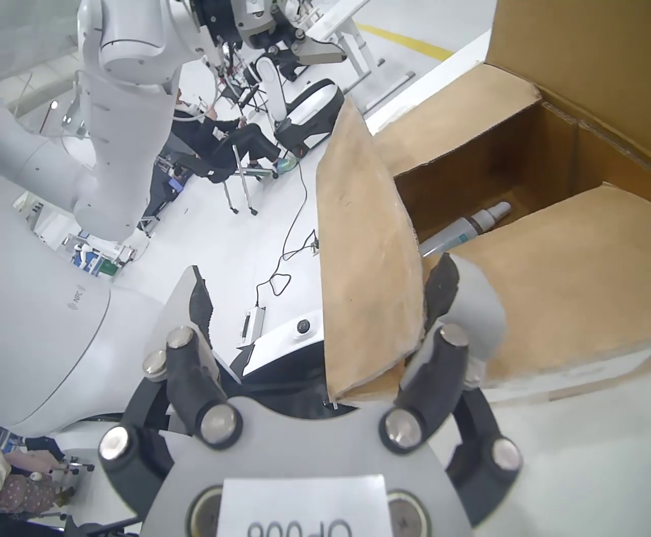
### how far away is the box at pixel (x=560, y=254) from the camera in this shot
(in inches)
5.6

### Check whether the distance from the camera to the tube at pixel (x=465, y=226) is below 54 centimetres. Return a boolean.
true

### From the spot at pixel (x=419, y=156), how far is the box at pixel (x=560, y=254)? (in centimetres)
14.4

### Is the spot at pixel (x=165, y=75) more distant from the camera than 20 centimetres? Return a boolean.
true

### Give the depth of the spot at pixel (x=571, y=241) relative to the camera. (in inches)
5.6

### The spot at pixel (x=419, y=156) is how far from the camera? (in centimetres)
23.4

